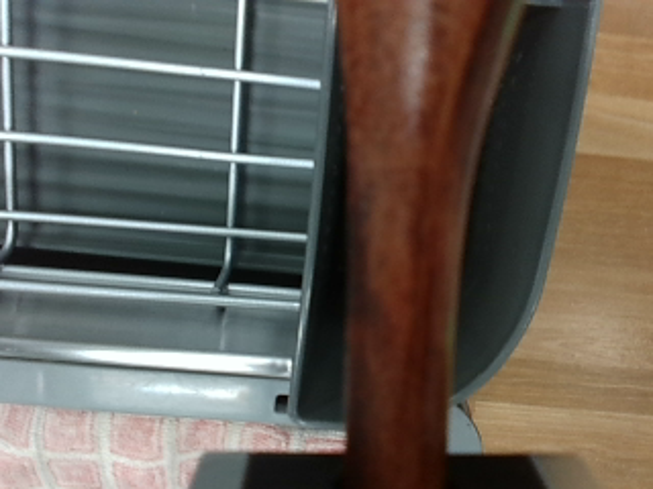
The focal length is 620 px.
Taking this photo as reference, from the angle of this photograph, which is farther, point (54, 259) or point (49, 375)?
point (54, 259)

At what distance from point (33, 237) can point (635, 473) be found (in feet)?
1.07

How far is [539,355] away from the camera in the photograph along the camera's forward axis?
1.054 feet

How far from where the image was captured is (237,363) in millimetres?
187

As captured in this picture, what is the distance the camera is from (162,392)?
0.19 m

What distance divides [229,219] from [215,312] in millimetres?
46

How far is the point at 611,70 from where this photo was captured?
282mm

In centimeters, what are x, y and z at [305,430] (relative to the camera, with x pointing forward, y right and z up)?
(20.9, -1.1, -6.3)

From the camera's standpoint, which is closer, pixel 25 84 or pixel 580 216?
pixel 25 84

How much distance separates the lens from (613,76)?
0.28m

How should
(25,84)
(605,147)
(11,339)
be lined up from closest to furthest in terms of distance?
(11,339) → (25,84) → (605,147)

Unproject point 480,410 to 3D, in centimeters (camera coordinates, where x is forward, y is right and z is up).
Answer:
(32.9, 7.5, -8.8)

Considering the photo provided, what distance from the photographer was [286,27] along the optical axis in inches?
9.45

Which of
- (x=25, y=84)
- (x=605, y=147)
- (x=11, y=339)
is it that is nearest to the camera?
(x=11, y=339)

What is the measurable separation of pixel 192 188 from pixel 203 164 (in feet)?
0.04

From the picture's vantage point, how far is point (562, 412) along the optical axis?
331mm

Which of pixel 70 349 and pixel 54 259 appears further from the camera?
pixel 54 259

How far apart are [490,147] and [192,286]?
125mm

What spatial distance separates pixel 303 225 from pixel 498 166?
0.11 metres

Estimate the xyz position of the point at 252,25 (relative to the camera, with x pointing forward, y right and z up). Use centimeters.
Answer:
(24.0, -3.3, 8.3)

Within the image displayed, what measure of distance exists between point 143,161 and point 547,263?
174mm

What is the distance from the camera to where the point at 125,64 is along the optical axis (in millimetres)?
228

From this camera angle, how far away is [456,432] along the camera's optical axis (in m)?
0.20
